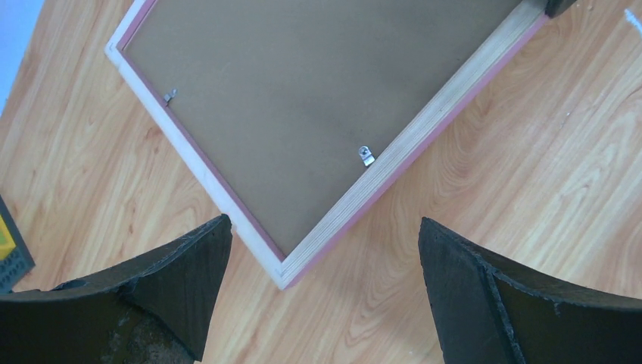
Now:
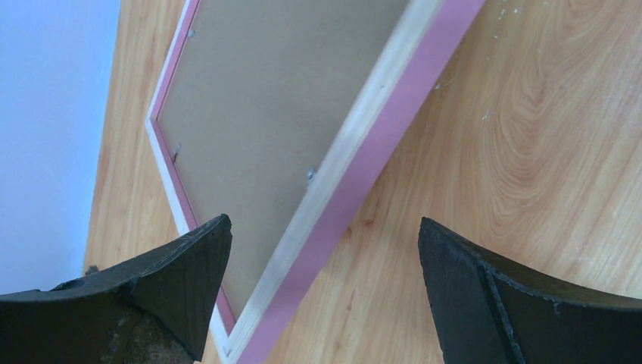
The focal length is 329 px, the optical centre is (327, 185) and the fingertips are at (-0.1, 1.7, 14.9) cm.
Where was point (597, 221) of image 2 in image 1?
[504, 210]
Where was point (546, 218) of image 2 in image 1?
[471, 203]
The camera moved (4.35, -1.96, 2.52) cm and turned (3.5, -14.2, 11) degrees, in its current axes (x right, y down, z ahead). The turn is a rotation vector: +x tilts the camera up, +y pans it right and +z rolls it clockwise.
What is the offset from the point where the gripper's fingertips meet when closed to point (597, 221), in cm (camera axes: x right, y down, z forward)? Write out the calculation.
In image 1: (504, 210)
Lens distortion: small
Corrected for the turn = (504, 210) rotated by (-3.5, 14.2, -11) degrees = (633, 187)
Shift in x = 633 − 597 = 36 px
Pixels from centre = 633 − 327 = 306 px
Depth = (focal length × move right − pixels from centre × move ahead) / shift = (329 × 4.35 − 306 × 2.52) / 36 = (1431.15 − 771.12) / 36 = 660.03 / 36 = 18.3 cm
Right of the camera ≈ 15.3 cm
Down from the camera ≈ 2.0 cm
From the fingertips = (right, down, depth) − fingertips = (15.3, 2.0, 18.3) − (-0.1, 1.7, 14.9) = (15.4, 0.3, 3.4) cm
Between the fingers? no
